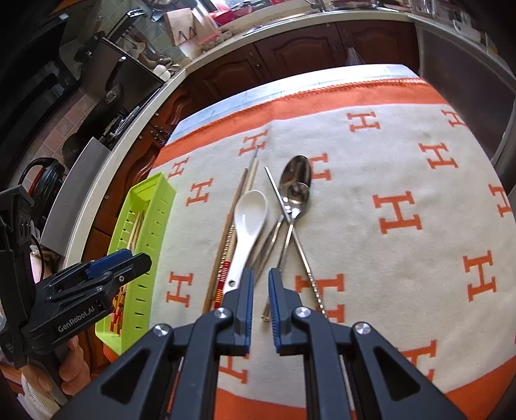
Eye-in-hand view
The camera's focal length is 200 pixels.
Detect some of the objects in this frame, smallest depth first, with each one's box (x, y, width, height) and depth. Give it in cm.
1. metal spoon: [278, 182, 32, 88]; 19.9 cm
2. metal spoon: [252, 155, 60, 130]; 20.4 cm
3. wooden chopstick: [202, 168, 46, 146]; 22.0 cm
4. white ceramic spoon: [223, 190, 45, 104]; 22.5 cm
5. green plastic basket: [95, 173, 80, 182]; 27.6 cm

